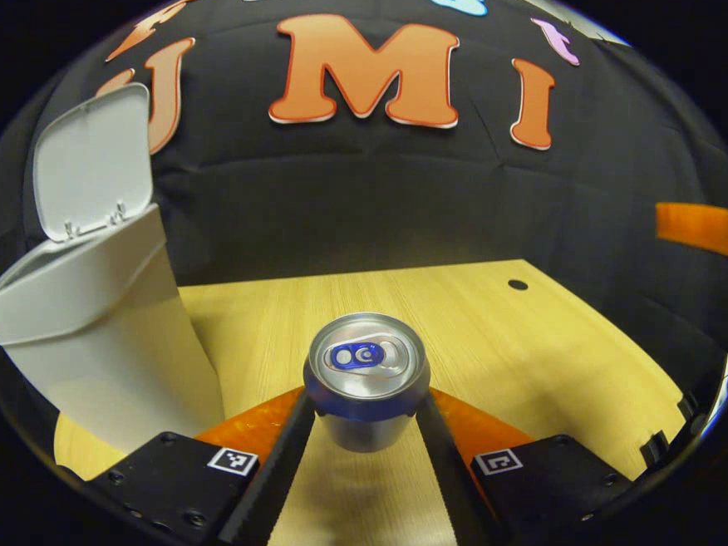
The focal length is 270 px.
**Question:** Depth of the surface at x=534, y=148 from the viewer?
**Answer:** approx. 0.423 meters

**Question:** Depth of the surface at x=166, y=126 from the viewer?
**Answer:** approx. 0.346 meters

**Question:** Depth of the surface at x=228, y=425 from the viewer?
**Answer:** approx. 0.084 meters

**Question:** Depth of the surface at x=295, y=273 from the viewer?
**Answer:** approx. 0.574 meters

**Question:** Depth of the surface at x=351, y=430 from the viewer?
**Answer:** approx. 0.111 meters

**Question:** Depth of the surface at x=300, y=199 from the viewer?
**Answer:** approx. 0.497 meters

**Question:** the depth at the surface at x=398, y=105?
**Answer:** approx. 0.408 meters

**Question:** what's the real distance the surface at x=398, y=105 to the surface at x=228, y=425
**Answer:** approx. 0.556 meters

